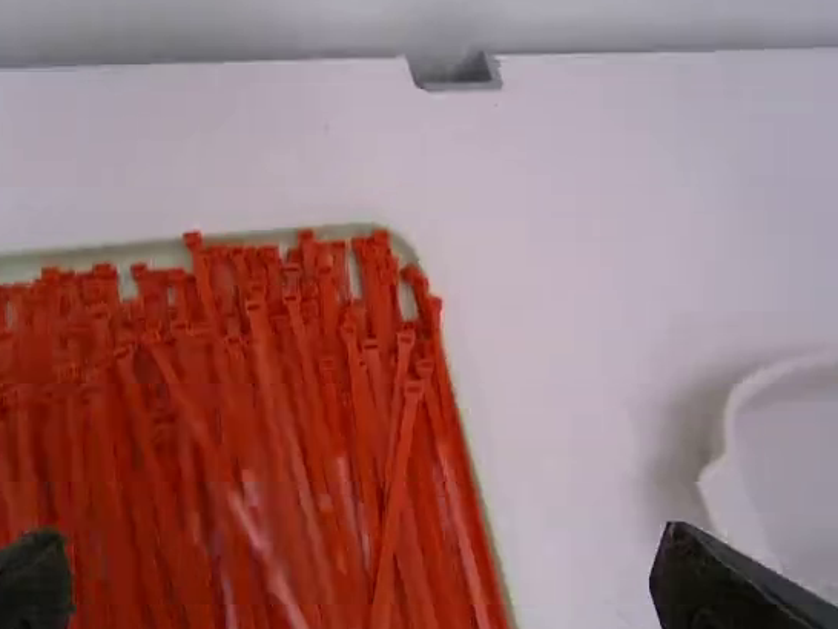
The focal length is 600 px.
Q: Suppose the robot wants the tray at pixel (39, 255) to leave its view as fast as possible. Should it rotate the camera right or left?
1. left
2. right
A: 2.
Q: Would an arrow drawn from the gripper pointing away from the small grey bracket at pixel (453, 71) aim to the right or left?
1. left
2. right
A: 1.
